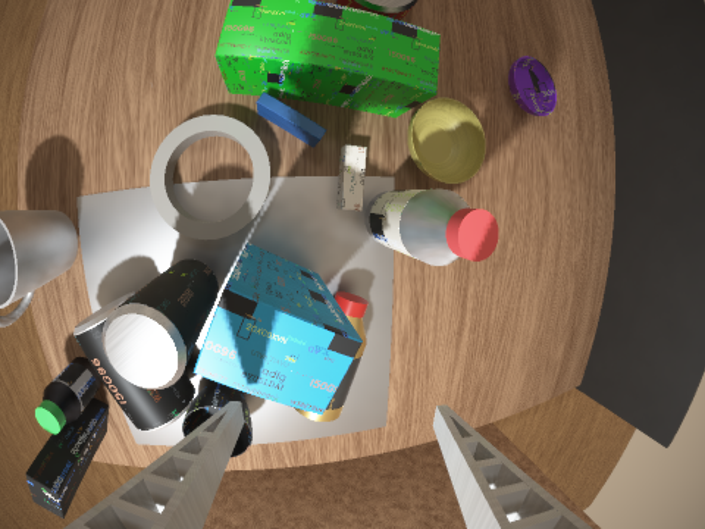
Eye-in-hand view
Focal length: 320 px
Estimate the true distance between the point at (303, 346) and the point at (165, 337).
about 7.3 centimeters

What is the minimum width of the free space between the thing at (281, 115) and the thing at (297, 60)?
about 0.8 centimeters

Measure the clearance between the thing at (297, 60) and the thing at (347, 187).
about 3.9 centimeters

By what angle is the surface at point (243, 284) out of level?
about 90°

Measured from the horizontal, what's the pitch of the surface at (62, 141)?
about 0°

